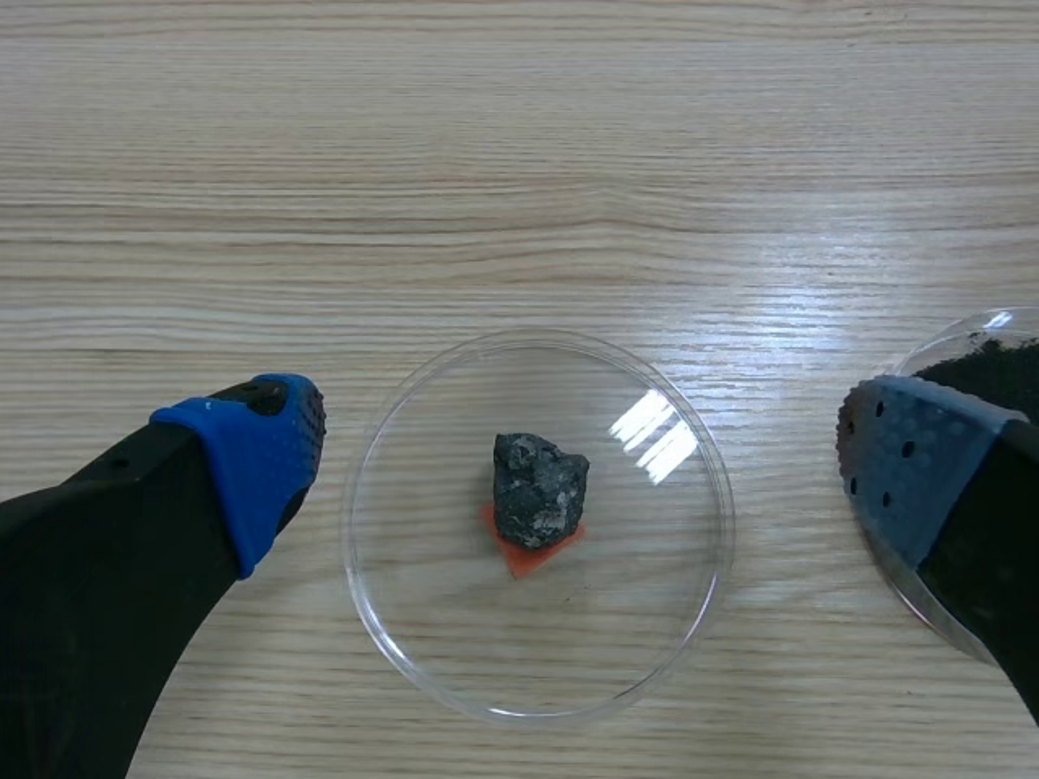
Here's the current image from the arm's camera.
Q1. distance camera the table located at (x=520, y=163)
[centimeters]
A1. Maybe 19.5 centimeters.

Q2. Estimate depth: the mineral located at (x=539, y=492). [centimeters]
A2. 14.5 centimeters or so.

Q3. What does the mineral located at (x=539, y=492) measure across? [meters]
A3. My estimate is 0.022 meters.

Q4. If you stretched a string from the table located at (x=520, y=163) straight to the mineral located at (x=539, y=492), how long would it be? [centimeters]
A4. I'd say 10.6 centimeters.

